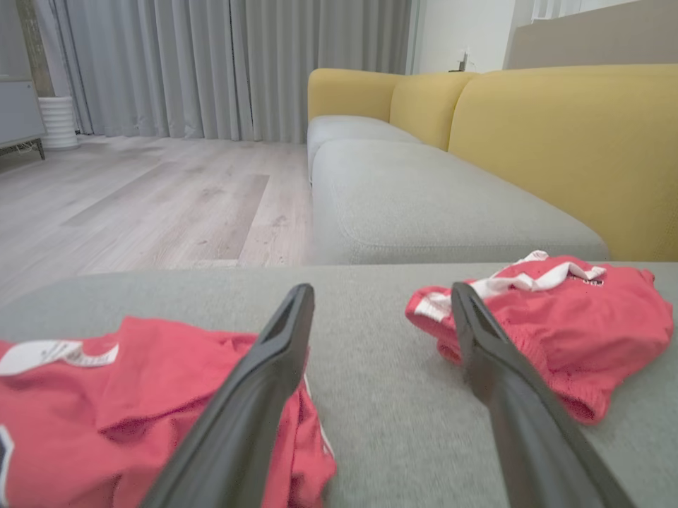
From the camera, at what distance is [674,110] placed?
0.554 m

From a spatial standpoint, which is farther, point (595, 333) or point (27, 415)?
point (595, 333)

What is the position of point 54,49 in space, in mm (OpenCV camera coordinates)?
(-2258, -1631, 2969)

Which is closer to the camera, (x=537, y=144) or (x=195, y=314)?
(x=195, y=314)

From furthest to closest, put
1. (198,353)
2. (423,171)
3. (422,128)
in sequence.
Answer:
(422,128)
(423,171)
(198,353)

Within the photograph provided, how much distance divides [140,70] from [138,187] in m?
1.816

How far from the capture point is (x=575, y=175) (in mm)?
779

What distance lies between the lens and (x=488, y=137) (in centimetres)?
120.9

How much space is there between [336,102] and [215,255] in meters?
1.824

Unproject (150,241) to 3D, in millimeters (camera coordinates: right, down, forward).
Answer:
(-679, -43, 1340)

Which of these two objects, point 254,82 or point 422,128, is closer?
point 422,128

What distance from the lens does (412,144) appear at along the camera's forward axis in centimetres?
143.6

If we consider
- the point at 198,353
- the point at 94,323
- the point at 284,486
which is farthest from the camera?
the point at 94,323

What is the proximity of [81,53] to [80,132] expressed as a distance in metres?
0.644

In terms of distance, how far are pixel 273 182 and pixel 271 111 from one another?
1581mm

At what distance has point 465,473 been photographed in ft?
0.572

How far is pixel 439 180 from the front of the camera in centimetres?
84.1

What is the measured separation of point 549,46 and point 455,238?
1.270 m

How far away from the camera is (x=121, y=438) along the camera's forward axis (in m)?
0.156

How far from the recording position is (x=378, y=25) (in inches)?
125.14

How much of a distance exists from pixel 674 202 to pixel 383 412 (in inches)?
27.94

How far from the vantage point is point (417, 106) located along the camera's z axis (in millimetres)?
1955

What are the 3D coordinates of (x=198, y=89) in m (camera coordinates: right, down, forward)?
(-1.237, -1.456, 3.262)
